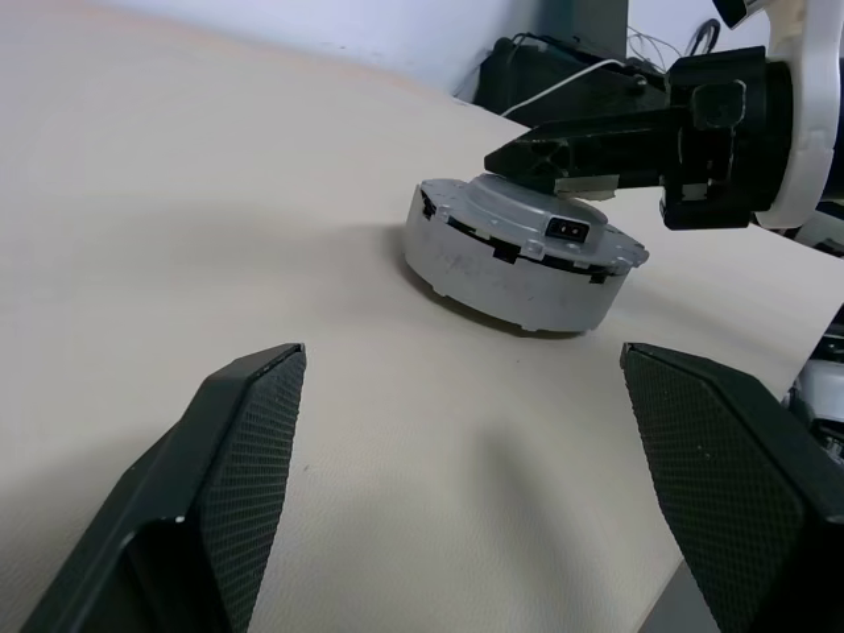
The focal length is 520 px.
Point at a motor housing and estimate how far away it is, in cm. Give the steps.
Pixel: (509, 271)
Endpoints: (410, 208), (617, 291)
Size in pixels = √((617 − 410)² + (291 − 208)²) = 223 px
Real size ≈ 9.1 cm
Depth = focal length × real size / size in pixels = 520 × 9.1 / 223 = 21.2 cm
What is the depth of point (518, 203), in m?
0.19
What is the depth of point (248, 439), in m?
0.07
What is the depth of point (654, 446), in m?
0.09
